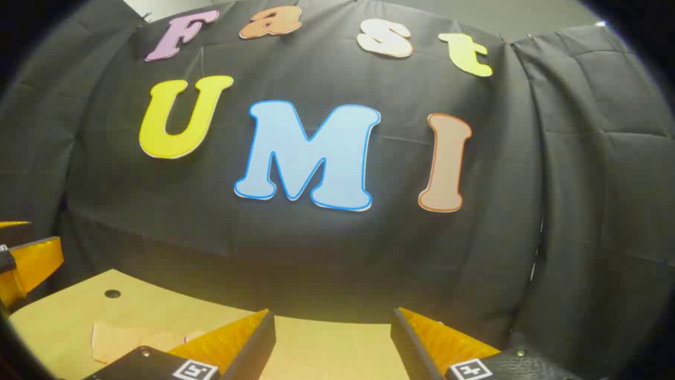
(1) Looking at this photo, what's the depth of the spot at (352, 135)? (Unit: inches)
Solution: Measured from the camera, the spot at (352, 135) is 24.0 inches away.
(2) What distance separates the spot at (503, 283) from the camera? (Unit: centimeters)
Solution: The camera is separated from the spot at (503, 283) by 59.4 centimeters.
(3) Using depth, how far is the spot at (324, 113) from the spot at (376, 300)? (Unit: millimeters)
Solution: Going straight from the spot at (324, 113) to the spot at (376, 300) covers 597 millimeters.
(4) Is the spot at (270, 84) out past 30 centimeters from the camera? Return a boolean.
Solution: True
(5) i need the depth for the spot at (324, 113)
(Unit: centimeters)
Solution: The spot at (324, 113) lies at roughly 61.6 centimeters from the camera.
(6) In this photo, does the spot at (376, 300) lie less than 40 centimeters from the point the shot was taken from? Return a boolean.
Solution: False
